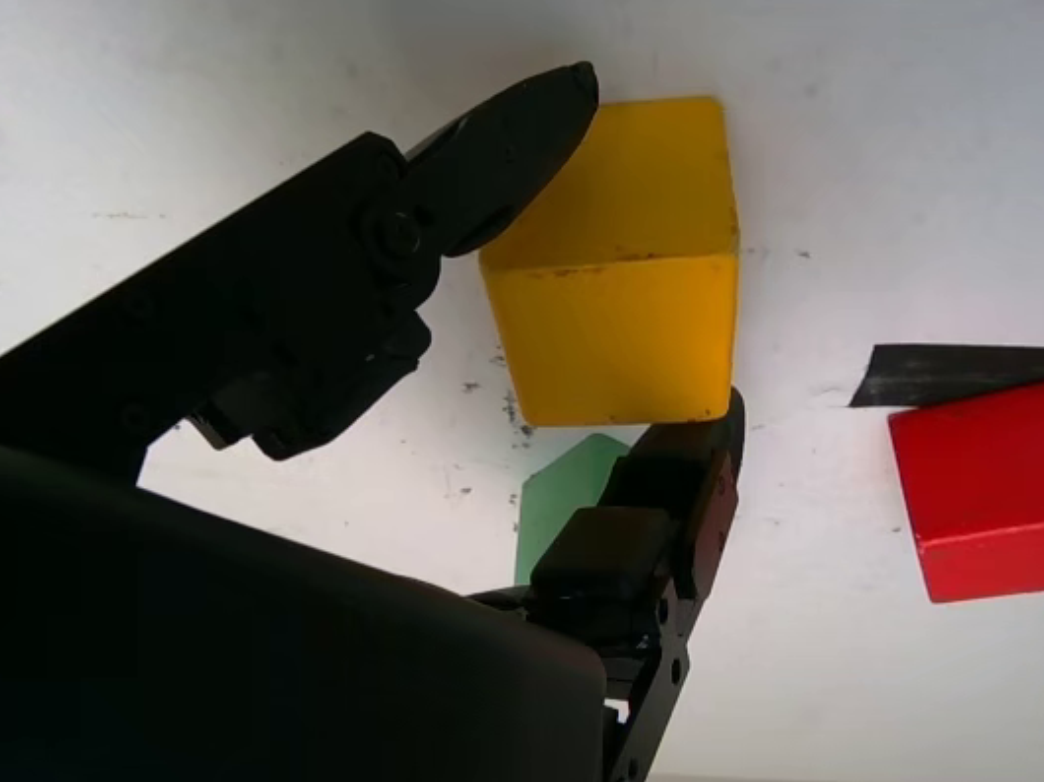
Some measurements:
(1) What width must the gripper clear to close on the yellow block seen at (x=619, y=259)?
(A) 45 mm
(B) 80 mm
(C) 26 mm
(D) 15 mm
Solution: (A) 45 mm
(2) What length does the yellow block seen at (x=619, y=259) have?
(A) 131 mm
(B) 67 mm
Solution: (B) 67 mm
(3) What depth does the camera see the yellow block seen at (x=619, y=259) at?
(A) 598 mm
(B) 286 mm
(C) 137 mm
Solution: (C) 137 mm
